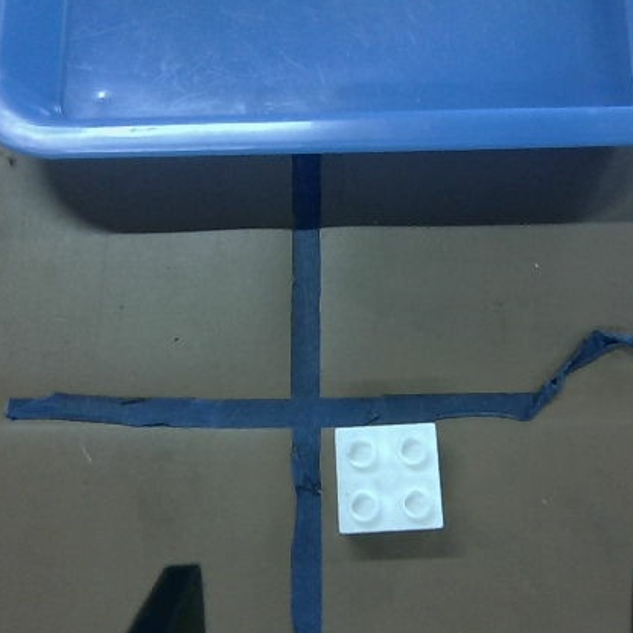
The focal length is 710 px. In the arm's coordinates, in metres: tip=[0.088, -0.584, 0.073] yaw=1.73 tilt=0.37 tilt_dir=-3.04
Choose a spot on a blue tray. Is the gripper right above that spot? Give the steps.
Blue tray: pixel (93, 57)
Where the gripper would land: (396, 559)
Offset right in the image ≈ -0.111 m
Offset up in the image ≈ 0.187 m
Image right, in the arm's axes = (cos(yaw), sin(yaw)) = (cos(1.73), sin(1.73)) = (-0.159, 0.987)
Image up, in the arm's axes = (-sin(yaw), cos(yaw)) = (-0.987, -0.159)
Move = offset right * image right + offset up * image up = -0.111 * (-0.159, 0.987) + 0.187 * (-0.987, -0.159) = (-0.167, -0.139) m
Target = tip + move = (0.088, -0.584) + (-0.167, -0.139) = (-0.079, -0.723) m
Length of the move = sqrt((-0.167)^2 + (-0.139)^2) = 0.217 m
Lined up (within 0.02 m)? 0.217 >= 0.02, so no
